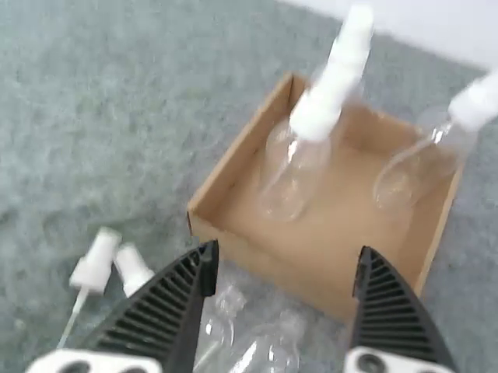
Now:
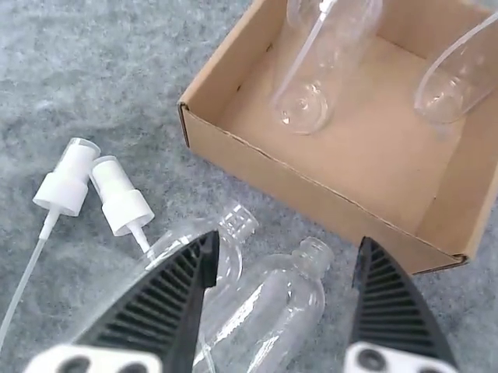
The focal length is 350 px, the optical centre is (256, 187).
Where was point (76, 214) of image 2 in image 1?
[102, 292]
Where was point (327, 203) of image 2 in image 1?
[299, 283]
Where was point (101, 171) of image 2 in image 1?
[123, 256]
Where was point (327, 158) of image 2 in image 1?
[302, 242]
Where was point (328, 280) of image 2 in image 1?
[303, 344]
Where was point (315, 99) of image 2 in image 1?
[293, 192]
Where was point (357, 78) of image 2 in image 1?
[326, 174]
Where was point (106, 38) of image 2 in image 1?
[127, 145]
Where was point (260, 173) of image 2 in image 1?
[247, 258]
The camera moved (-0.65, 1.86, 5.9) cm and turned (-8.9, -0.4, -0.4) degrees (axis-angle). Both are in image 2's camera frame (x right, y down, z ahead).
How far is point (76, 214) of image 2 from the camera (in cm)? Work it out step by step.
Same point in image 1: (102, 292)
Lens distortion: small
Corrected for the turn = (102, 292) rotated by (8.9, 0.4, 0.4) degrees = (109, 234)
Disparity in x = 109 - 76 = 33 px
Pixels from centre = 109 - 256 = -147 px
Depth = (focal length · move right - pixels from centre · move ahead) / disparity = (350 · (-0.65) - (-147) · 5.9) / 33 = (-227.5 - (-867.3)) / 33 = 639.8 / 33 = 19.4 cm
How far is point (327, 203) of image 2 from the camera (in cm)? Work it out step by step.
Same point in image 1: (299, 283)
Lens distortion: small
Corrected for the turn = (299, 283) rotated by (8.9, 0.4, 0.4) degrees = (300, 227)
Disparity in x = 300 - 327 = -27 px
Pixels from centre = 300 - 256 = 44 px
Depth = (focal length · move right - pixels from centre · move ahead) / disparity = (350 · (-0.65) - 44 · 5.9) / (-27) = (-227.5 - 259.6) / (-27) = -487.1 / (-27) = 18.0 cm
